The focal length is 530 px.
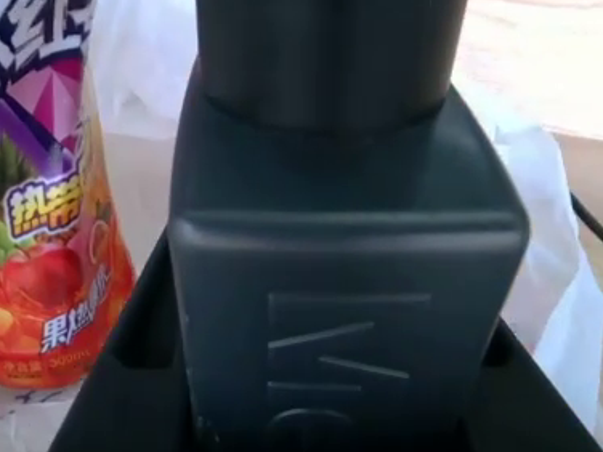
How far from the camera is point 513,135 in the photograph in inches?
9.27

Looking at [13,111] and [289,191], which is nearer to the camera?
[289,191]

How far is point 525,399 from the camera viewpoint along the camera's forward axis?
0.258 feet

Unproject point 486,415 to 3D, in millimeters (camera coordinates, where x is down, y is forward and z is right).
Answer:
(26, 75, 25)

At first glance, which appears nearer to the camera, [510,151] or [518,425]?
[518,425]

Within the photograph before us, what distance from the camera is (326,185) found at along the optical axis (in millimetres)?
57

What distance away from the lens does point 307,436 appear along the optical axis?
0.237ft

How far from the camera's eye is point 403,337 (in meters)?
0.062

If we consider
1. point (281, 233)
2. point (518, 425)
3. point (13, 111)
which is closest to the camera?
point (281, 233)

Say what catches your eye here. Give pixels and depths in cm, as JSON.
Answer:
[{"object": "scanner", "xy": [332, 311], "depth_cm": 5.9}, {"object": "bottle", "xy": [12, 183], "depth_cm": 14.1}]

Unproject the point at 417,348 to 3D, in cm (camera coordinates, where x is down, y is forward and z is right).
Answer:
(1.4, 6.3, 1.3)

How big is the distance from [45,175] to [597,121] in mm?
391

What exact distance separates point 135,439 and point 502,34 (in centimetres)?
39.9

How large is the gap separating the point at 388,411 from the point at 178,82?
8.92 inches

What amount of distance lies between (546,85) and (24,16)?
37.4 centimetres

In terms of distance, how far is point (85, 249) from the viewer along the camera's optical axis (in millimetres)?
164

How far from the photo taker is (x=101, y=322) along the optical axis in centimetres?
17.8

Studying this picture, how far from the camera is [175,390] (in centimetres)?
7.5
